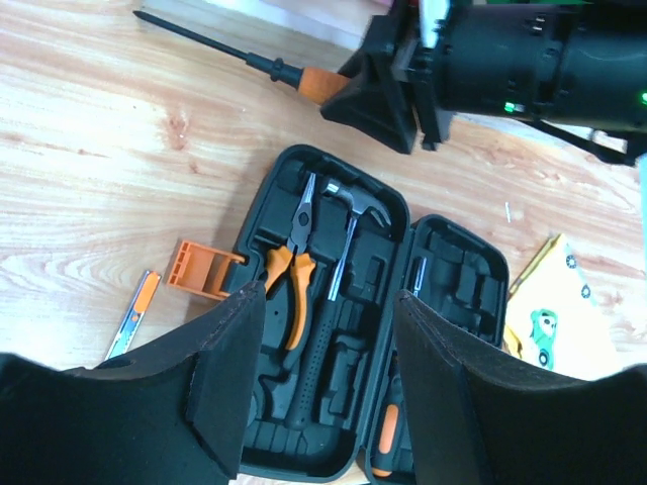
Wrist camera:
- What's the forward offset of the orange-handled pliers at x=293, y=253 from the fingertips along the tool axis, in metres?
= 0.121
- In the left-right direction, how far is the orange-handled pliers at x=293, y=253 from the fingers, in metres?
= left 0.031
